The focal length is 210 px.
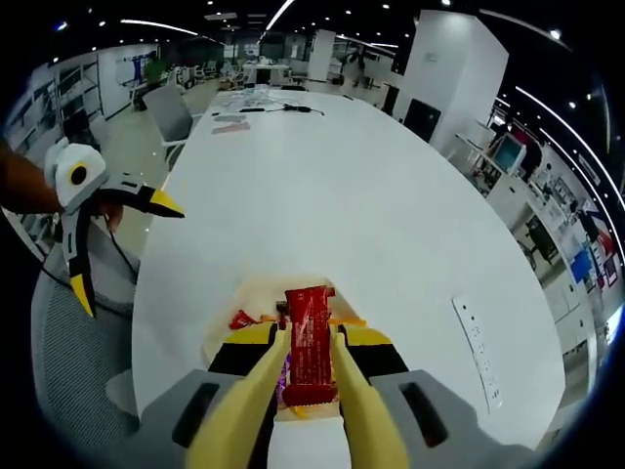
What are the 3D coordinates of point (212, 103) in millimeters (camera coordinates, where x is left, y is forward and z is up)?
(574, 937, 782)

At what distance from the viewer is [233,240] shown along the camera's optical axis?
35.3cm

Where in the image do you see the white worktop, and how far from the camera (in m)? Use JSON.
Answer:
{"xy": [352, 186], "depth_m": 0.519}

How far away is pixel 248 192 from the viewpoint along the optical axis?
0.44m

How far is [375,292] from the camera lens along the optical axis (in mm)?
327

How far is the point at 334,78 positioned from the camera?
5.02 metres

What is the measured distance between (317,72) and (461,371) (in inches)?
270.44

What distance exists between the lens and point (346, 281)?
0.33 m

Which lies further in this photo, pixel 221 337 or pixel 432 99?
pixel 432 99

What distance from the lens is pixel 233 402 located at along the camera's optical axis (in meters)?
0.04

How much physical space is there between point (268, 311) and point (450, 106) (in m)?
2.86

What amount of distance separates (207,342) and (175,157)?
1428 mm

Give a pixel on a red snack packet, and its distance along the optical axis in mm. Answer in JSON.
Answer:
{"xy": [310, 344], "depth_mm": 117}

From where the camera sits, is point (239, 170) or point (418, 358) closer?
point (418, 358)

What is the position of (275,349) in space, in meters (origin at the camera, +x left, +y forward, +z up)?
(0.015, 0.081, -0.050)

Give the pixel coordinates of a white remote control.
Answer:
(479, 351)

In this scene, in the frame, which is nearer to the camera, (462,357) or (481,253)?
(462,357)

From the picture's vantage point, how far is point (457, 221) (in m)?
0.51

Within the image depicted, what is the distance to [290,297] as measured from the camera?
0.469 feet

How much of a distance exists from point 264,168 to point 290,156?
0.335ft
